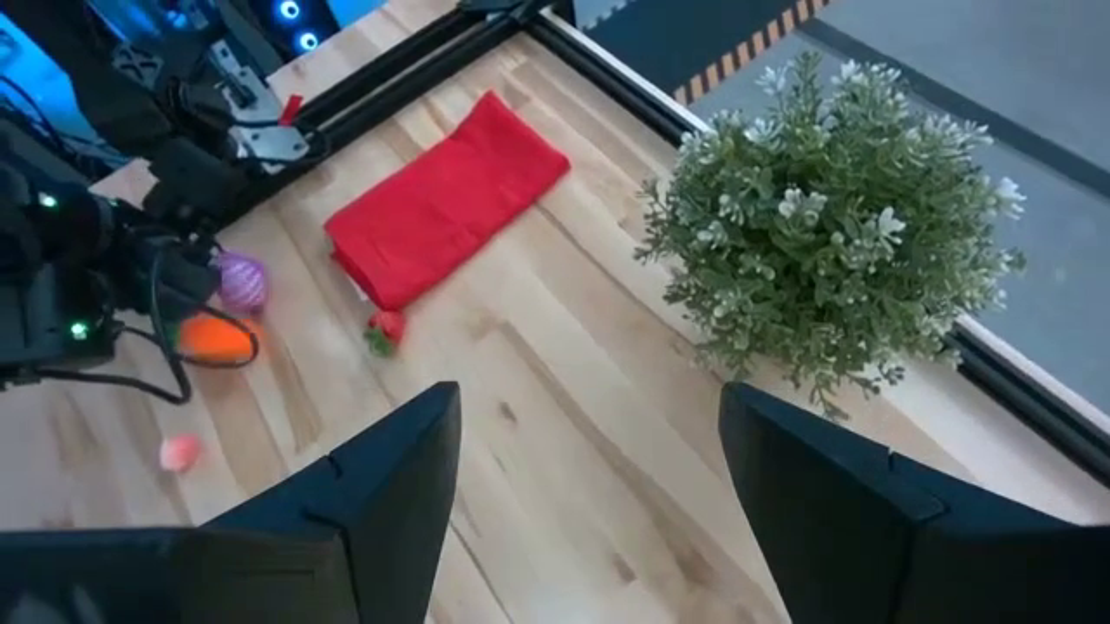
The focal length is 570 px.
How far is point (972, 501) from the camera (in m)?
0.06
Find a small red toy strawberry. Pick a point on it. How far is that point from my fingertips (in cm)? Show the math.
Where the fingertips would meet: at (605, 409), depth: about 10.9 cm
Small red toy strawberry: at (384, 335), depth: about 47.9 cm
Ahead = object depth - fingertip depth = 47.9 - 10.9 = 37.0 cm
Right of the fingertips: about -15.2 cm
Down from the fingertips: about 0.0 cm
Total distance = sqrt(ahead^2 + right^2 + down^2) = sqrt(37.0^2 + (-15.2)^2 + 0.0^2) = 40.0 cm
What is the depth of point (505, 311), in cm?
49.9
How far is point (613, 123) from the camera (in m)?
0.58
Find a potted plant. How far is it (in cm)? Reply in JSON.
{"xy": [826, 207], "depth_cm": 27.1}
